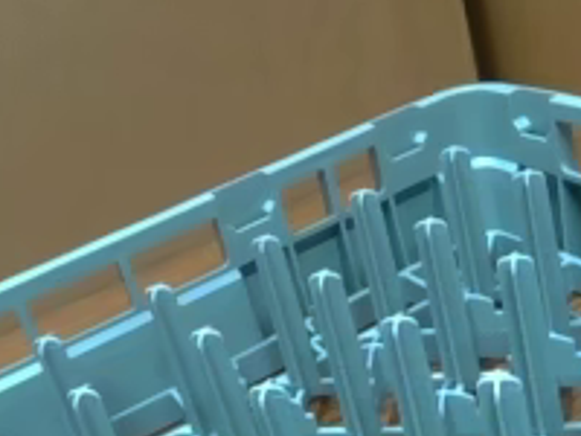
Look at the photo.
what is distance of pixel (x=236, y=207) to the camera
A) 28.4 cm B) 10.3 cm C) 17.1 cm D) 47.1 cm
D
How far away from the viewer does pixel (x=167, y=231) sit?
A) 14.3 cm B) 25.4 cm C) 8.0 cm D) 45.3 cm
D
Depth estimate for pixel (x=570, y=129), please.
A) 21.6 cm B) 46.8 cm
B
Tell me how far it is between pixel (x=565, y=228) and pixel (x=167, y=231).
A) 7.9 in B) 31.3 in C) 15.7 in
A
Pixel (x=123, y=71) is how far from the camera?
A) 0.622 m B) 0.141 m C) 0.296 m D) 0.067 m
A
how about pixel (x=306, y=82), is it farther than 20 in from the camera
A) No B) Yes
B
